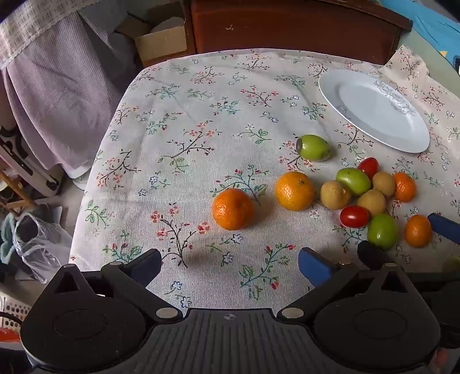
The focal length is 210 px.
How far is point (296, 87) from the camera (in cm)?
27.9
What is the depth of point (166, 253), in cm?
16.8
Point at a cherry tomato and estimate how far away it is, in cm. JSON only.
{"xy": [355, 217], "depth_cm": 16.0}
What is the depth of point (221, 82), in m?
0.302
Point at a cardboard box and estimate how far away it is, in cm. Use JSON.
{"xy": [166, 38], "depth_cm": 38.4}
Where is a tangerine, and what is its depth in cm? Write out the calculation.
Pixel: (232, 206)
Edges: (219, 193), (245, 226)
Span in the image = √((245 − 219)² + (226 − 193)²) = 42 px
Real span ≈ 3.2 cm
Depth = focal length × real span / span in the image = 210 × 3.2 / 42 = 16.0 cm
